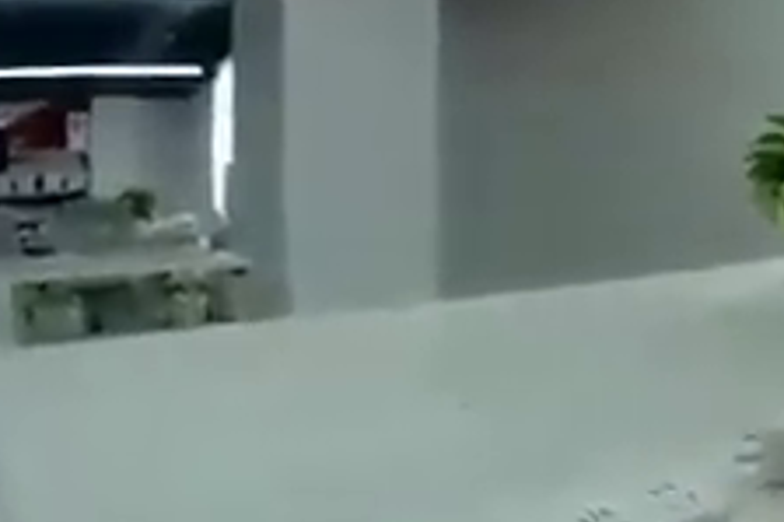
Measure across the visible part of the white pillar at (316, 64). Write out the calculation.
Physical size ≈ 84.7 cm
Endpoints: (236, 64), (435, 64)
Size in pixels = 435 − 236 = 199 px
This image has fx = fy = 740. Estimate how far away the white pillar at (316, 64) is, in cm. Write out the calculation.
Distance from the camera = focal length × physical size ÷ size in pixels = 740 × 84.7 ÷ 199 = 315.0 cm
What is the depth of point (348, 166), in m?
2.91
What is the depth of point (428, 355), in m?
0.80
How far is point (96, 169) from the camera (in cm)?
430.7
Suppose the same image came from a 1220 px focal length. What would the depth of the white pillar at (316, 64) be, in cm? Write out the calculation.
Distance from the camera = focal length × physical size ÷ size in pixels = 1220 × 84.7 ÷ 199 = 519.3 cm
